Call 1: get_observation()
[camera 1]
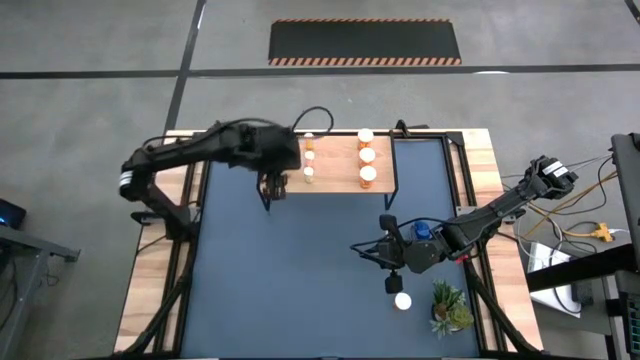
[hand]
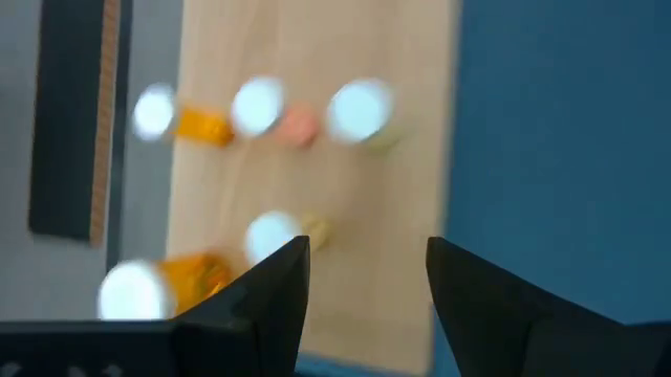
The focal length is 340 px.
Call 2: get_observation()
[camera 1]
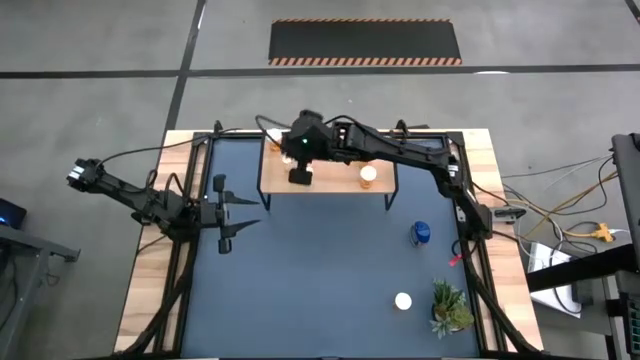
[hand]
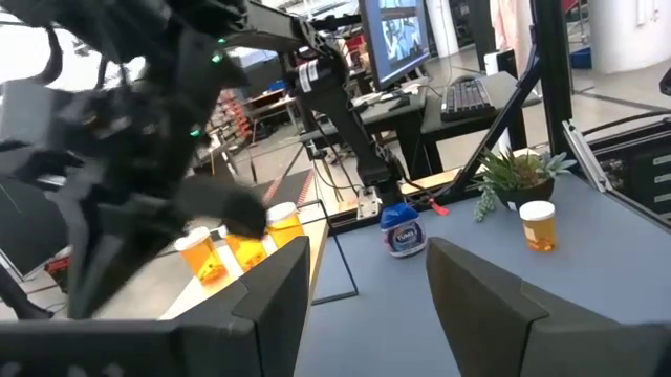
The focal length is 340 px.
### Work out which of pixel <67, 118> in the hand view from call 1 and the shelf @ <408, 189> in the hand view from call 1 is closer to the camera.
shelf @ <408, 189> in the hand view from call 1

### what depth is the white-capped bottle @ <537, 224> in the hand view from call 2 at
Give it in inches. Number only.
19.1

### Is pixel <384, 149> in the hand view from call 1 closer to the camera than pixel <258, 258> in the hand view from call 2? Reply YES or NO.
YES.

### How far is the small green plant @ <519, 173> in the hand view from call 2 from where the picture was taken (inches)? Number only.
22.4

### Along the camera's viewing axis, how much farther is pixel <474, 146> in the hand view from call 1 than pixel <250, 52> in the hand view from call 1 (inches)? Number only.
2.4

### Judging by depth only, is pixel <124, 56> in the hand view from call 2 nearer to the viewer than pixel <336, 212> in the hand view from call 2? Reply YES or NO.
YES.

